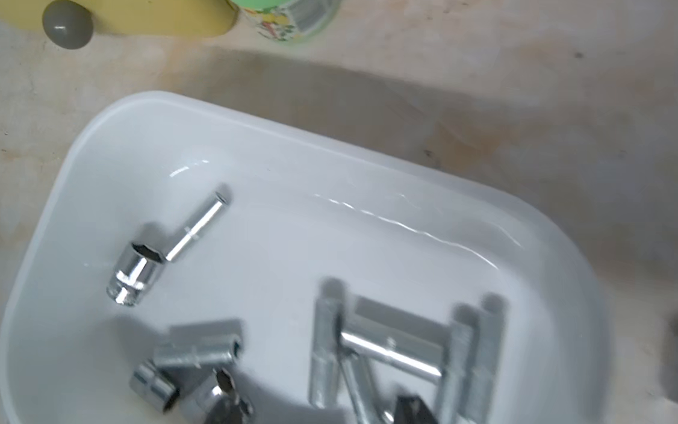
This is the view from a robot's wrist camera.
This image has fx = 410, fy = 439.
- Looking at this photo, is the spot at 187,78 or the spot at 650,31 farther from where the picture was taken?
- The spot at 187,78 sits farther back.
- What's the range from the camera to the spot at 515,315?
- 20.3 centimeters or so.
- Let me know the depth of the spot at 305,24.
- I'd estimate 23.2 centimeters.
- distance the spot at 650,31 and the spot at 389,311
- Somewhere around 18.6 centimeters.
